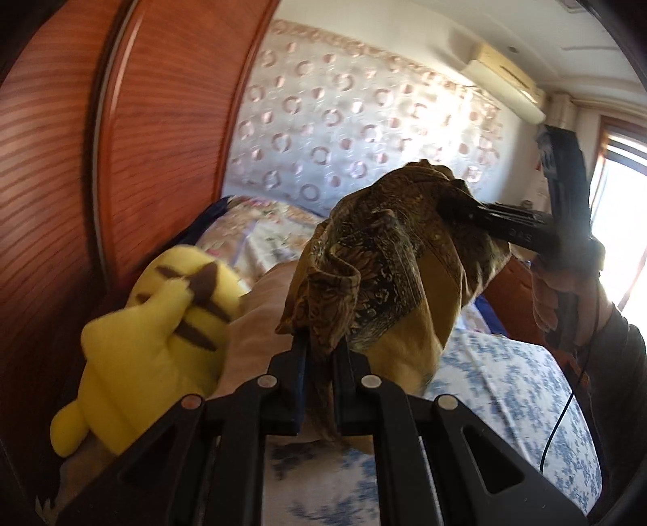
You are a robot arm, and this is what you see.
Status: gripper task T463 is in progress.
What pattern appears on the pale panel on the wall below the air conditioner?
The panel is decorated with a pattern of rings and circles.
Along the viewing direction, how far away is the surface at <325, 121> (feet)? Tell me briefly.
Close to 5.4 ft.
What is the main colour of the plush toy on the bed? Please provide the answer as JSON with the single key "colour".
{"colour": "yellow"}
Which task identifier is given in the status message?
Task T463
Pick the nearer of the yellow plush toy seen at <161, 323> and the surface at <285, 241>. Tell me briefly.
The closer one is the yellow plush toy seen at <161, 323>.
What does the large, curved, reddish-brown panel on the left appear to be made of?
The panel appears to be made of wood.
